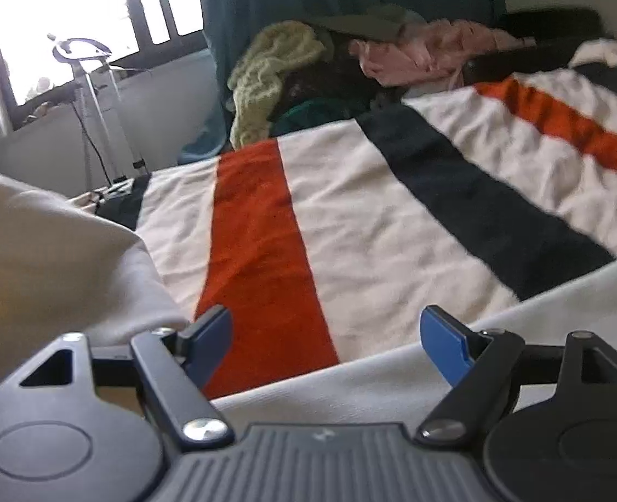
Input: By how much does the camera's distance to the point at column 371, row 148 exceed its distance to the point at column 256, row 315? Reply in plain English.
Output: Approximately 0.214 meters.
Input: Quick one: depth of the point at column 250, row 397? Reply in plain English.
Output: About 0.180 meters from the camera.
Input: Is the point at column 342, row 145 less than 0.8 meters away from where the picture was taken?
Output: Yes
Input: What's the distance from my viewpoint to the point at column 418, row 211? Reply in plain English.
Output: The camera is 0.351 meters from the point at column 418, row 211.
Input: What's the camera depth reading for the point at column 388, row 318? Reply in plain English.
Output: I'd say 0.238 meters.
Input: what is distance of the point at column 27, row 113 to the camera
Reply in plain English.
Output: Roughly 1.486 meters.
Input: Distance of the point at column 342, row 145 relative to the point at column 418, row 211? Reply in plain English.
Output: Straight line: 0.205 meters.
